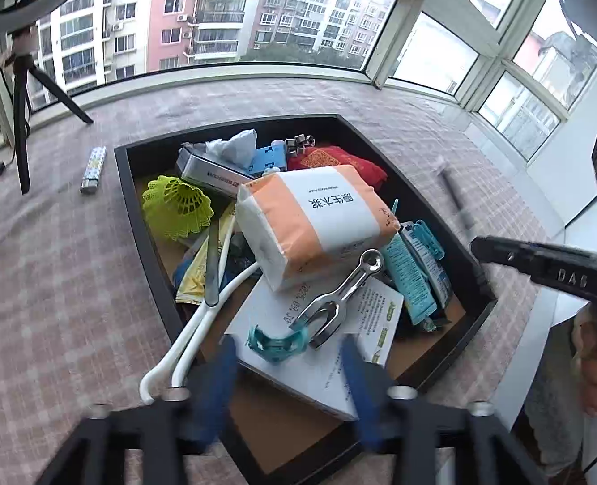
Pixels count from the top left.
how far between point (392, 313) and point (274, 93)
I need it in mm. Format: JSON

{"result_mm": 460}

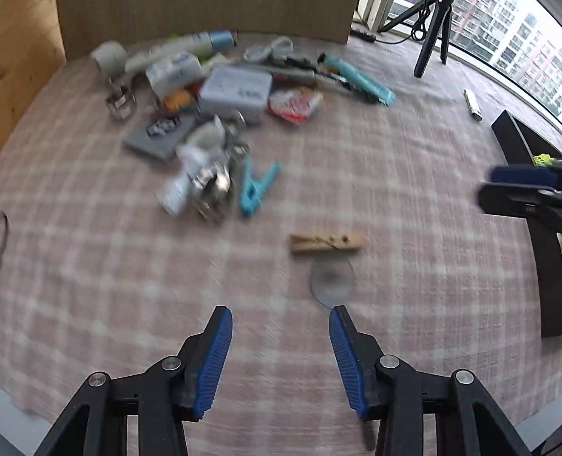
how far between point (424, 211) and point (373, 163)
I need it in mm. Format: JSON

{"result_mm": 67}

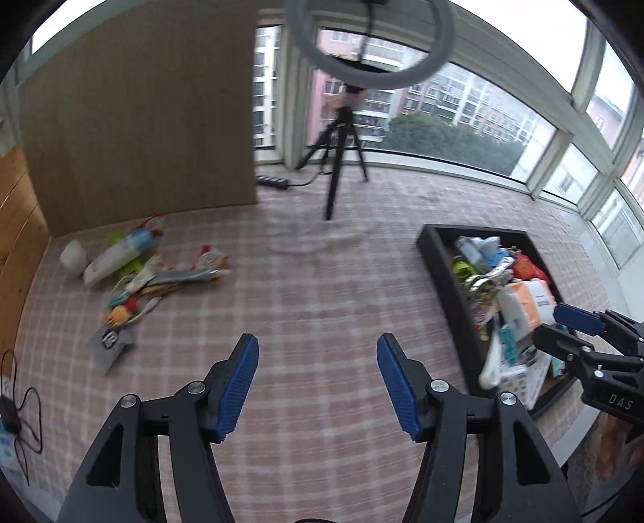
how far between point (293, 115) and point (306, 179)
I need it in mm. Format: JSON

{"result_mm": 134}

